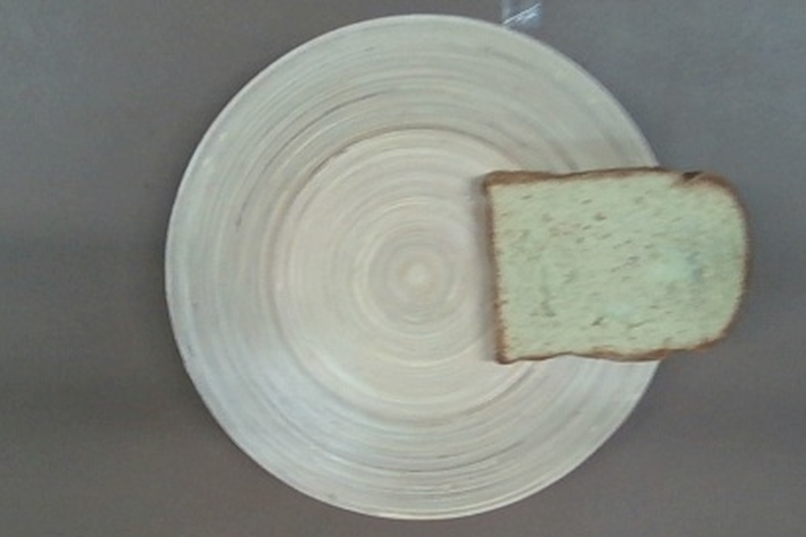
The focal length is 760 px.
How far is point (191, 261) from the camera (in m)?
0.448
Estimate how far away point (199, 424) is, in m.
0.513
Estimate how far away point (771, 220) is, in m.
0.476
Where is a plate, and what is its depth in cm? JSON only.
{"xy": [332, 267], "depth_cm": 47.7}
